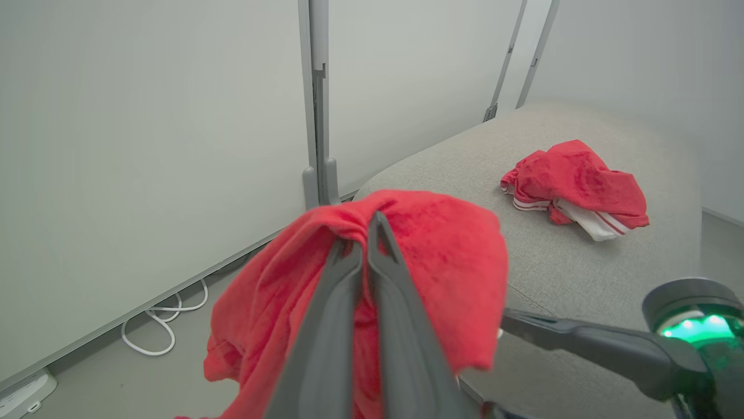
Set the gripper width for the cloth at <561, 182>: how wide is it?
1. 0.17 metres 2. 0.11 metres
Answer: 2. 0.11 metres
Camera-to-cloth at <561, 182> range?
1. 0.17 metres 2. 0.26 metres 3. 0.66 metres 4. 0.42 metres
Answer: 4. 0.42 metres
